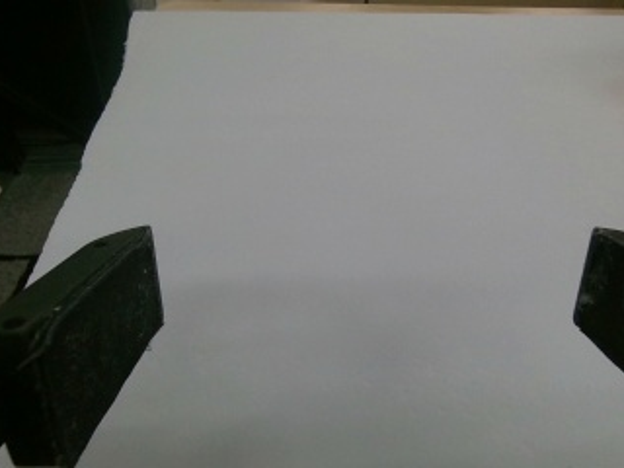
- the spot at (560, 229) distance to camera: 203 millimeters
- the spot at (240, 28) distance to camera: 370 millimeters
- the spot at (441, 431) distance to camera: 136 millimeters
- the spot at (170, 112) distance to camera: 271 millimeters
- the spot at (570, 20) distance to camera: 413 millimeters
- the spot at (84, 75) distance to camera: 1206 millimeters
